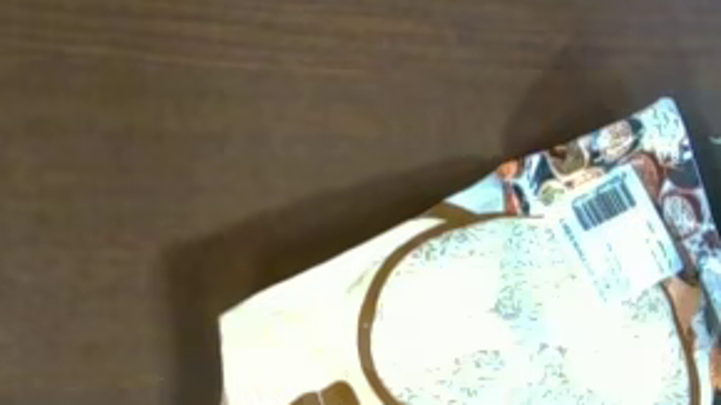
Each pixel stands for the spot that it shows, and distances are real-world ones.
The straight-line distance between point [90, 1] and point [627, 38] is 22.4 cm.
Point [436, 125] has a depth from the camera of 33.8 cm.
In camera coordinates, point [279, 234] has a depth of 32.6 cm.
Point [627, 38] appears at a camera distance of 35.5 cm.
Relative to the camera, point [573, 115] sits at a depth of 35.1 cm.
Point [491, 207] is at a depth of 33.5 cm.
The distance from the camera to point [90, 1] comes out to 30.6 cm.
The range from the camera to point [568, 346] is 34.0 cm.
